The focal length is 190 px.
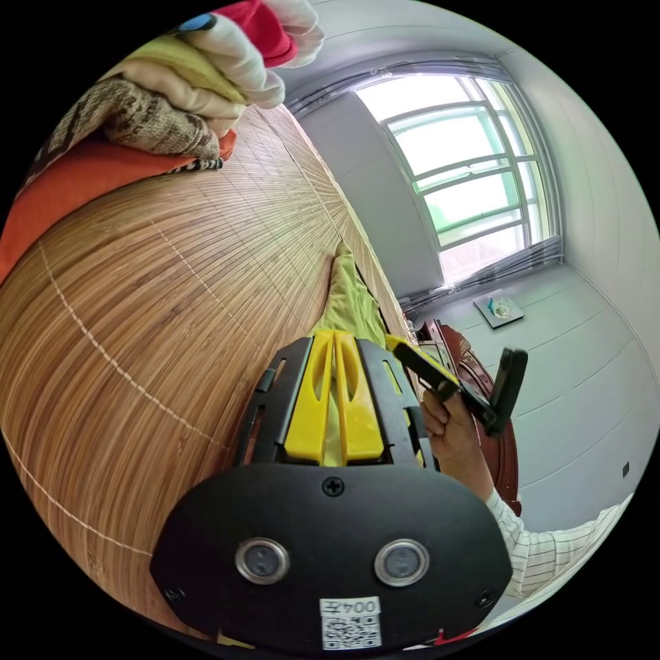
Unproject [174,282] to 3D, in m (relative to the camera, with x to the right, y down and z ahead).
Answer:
(-0.083, -0.028, 0.080)

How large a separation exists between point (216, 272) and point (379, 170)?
2.100 meters

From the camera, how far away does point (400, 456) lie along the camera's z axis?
0.057 meters

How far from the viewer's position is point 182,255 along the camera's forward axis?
0.286ft

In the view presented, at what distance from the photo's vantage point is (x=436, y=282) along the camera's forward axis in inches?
83.21

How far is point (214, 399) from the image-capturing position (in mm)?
86

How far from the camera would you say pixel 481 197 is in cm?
141.1

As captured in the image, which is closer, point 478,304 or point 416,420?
point 416,420

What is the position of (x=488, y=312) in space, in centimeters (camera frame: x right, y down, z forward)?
(171.9, -26.0, 171.3)

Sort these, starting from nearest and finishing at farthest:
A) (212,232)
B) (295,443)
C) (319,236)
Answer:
(295,443) < (212,232) < (319,236)

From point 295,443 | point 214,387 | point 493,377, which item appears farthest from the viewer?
point 493,377

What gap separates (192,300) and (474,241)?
263.9 cm

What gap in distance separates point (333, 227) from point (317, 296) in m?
0.303

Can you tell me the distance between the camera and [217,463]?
7.5cm

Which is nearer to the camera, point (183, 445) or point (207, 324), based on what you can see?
point (183, 445)

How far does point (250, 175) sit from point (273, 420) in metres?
0.262

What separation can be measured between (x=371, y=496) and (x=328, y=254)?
1.148 ft

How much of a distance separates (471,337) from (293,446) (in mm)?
2199

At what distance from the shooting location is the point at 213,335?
0.316ft

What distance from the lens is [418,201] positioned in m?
1.577

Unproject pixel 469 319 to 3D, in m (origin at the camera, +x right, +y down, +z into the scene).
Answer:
(1.538, -0.188, 1.842)

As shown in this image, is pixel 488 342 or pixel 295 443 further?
pixel 488 342

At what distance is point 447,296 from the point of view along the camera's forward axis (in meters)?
2.088
